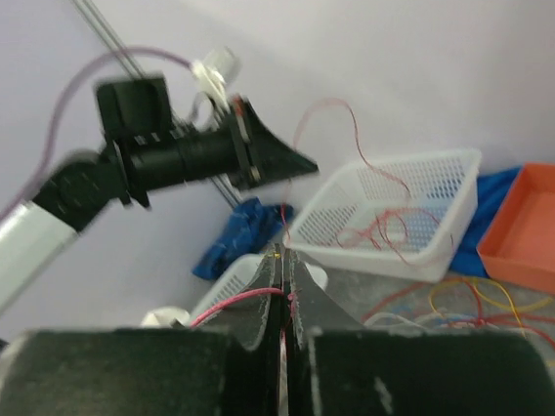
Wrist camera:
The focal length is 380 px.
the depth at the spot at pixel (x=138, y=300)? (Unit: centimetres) 94.3
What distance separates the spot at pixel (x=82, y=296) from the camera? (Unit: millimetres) 850
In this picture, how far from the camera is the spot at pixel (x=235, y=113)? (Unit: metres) 0.406
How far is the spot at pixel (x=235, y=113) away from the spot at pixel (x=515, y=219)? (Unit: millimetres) 506
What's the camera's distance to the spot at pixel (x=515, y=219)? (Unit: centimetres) 62.2
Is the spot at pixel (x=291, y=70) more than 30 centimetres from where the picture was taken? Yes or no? yes
